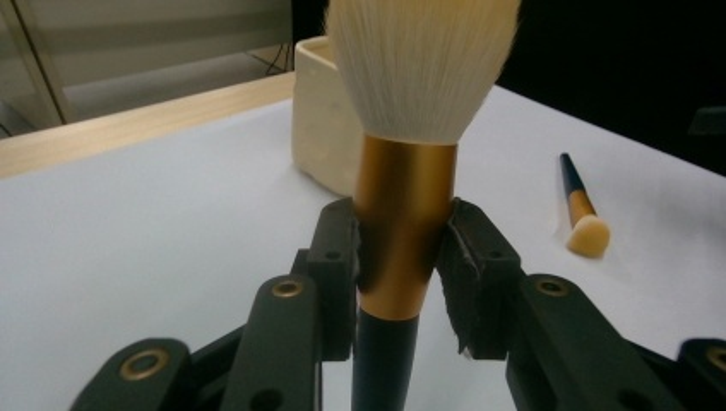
The actual distance between the spot at (x=108, y=184) and the spot at (x=23, y=83) is close to 1.195 meters.
The actual distance between the spot at (x=134, y=55) and the spot at (x=416, y=177) is close to 1.555 meters.
The actual distance between the spot at (x=345, y=131) and the spot at (x=555, y=148) is close to 0.313 meters.
Relative to the camera, the spot at (x=23, y=83) sits at a depth of 1.093 meters.
Given the spot at (x=134, y=55) and the spot at (x=416, y=177), the farther one from the lens is the spot at (x=134, y=55).
Seen from the camera, the spot at (x=345, y=131) lies at a depth of 0.272 meters.
